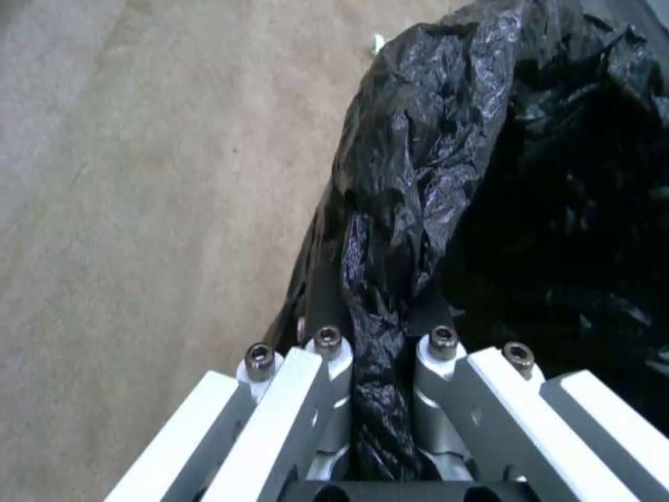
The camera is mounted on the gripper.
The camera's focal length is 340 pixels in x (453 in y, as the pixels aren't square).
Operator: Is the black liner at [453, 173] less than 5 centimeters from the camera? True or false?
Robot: false
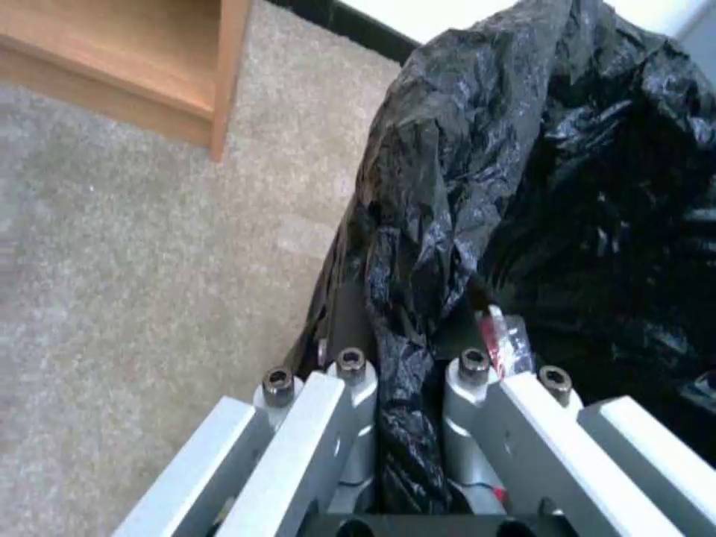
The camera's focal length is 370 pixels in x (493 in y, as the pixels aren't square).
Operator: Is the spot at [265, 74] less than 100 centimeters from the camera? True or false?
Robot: true
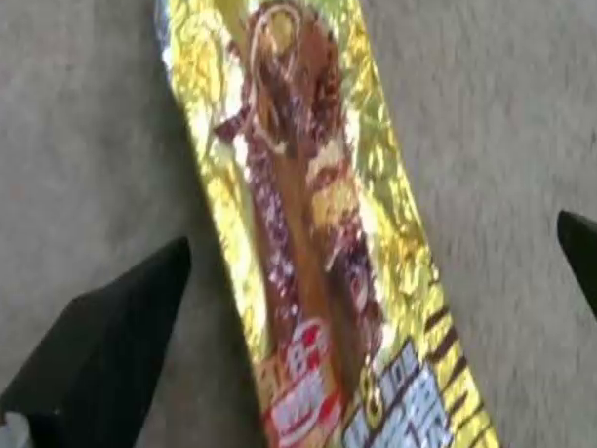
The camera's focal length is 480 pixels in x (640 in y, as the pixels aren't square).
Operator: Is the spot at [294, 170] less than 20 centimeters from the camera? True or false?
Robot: true
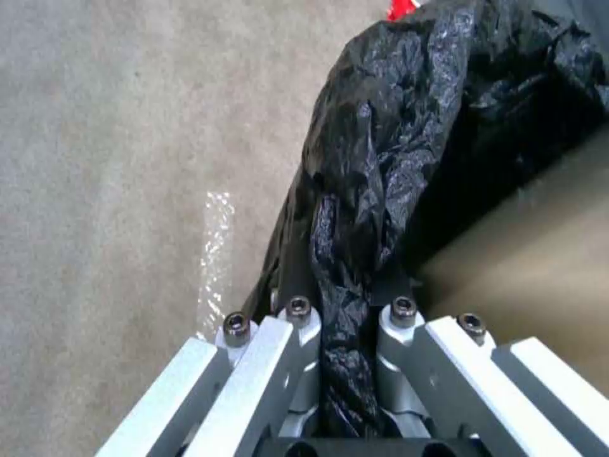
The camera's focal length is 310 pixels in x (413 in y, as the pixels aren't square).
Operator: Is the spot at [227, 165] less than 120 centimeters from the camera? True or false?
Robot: true
